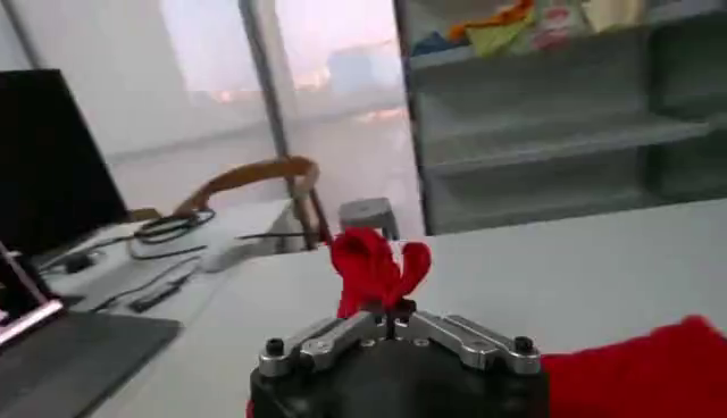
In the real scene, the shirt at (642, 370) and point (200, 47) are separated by 2.084m, point to point.
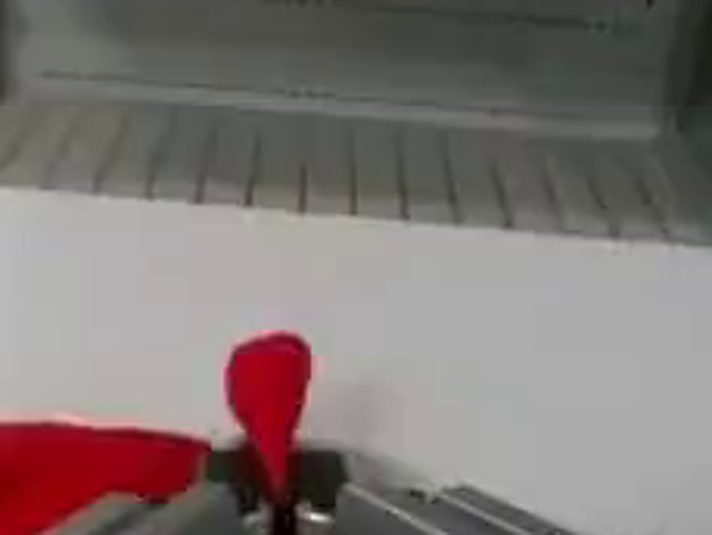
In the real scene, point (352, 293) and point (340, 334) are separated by 0.020m, point to point.
